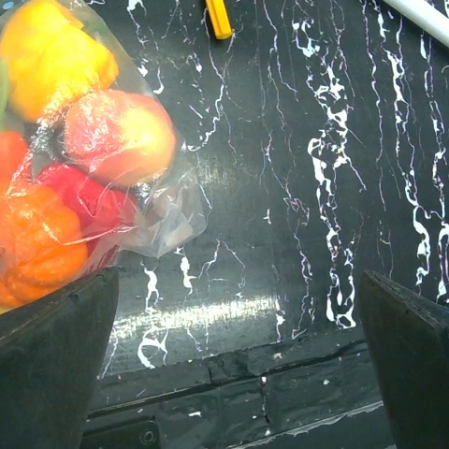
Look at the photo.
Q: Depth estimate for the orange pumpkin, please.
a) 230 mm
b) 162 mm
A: a
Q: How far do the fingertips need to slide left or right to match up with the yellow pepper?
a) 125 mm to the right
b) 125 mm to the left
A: b
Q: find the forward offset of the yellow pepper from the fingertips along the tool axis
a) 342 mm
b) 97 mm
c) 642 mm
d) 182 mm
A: d
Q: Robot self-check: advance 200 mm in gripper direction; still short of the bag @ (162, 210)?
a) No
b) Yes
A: a
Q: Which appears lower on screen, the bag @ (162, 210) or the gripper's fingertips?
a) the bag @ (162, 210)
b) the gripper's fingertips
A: b
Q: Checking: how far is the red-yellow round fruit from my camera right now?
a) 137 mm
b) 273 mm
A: b
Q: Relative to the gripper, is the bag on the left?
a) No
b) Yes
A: b
